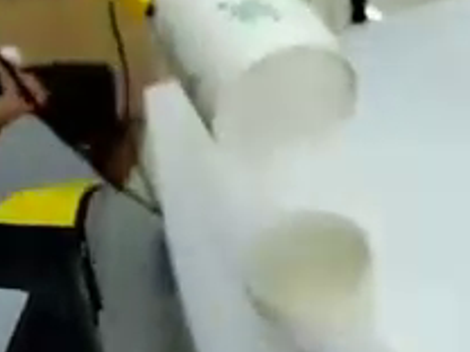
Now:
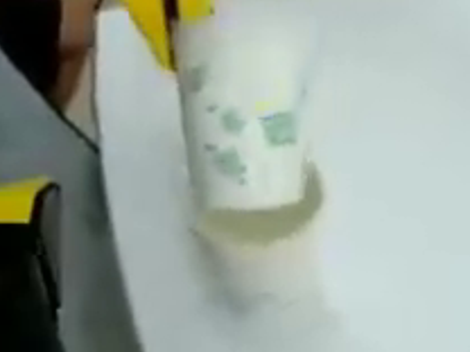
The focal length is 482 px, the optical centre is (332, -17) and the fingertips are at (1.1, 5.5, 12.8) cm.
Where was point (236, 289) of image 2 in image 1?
[297, 335]
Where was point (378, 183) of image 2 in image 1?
[429, 225]
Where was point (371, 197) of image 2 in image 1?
[423, 236]
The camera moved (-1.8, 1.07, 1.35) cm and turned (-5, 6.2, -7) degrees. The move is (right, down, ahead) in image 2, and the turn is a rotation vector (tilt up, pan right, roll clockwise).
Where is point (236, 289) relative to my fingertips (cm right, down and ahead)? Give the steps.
In image 1: (297, 335)
Lens distortion: large, but it has little effect on this depth
With the camera's turn undone = (297, 335) rotated by (5, -6.2, 7) degrees = (209, 270)
Disparity in x = 209 - 236 = -27 px
Pixels from centre = 209 - 332 = -123 px
Depth = (focal length * move right - pixels from centre * move ahead) / disparity = (482 * (-1.8) - (-123) * 1.35) / (-27) = (-867.6 - (-166.05)) / (-27) = -701.55 / (-27) = 26.0 cm
Right of the camera ≈ -6.2 cm
Down from the camera ≈ 19.8 cm
Offset = (right, down, depth) - fingertips = (-6.2, 19.8, 26.0) - (1.1, 5.5, 12.8) = (-7.3, 14.3, 13.2) cm
Would the fingertips close on that exact spot? no
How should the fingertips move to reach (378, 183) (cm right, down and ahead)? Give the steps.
In image 1: (429, 225)
Lens distortion: too large to triangulate
Depth by eye ≈ 36.3 cm
Right of the camera ≈ 3.7 cm
Down from the camera ≈ 16.2 cm
Offset = (right, down, depth) - fingertips = (3.7, 16.2, 36.3) - (1.1, 5.5, 12.8) = (2.6, 10.7, 23.5) cm
Would the fingertips close on that exact spot? no
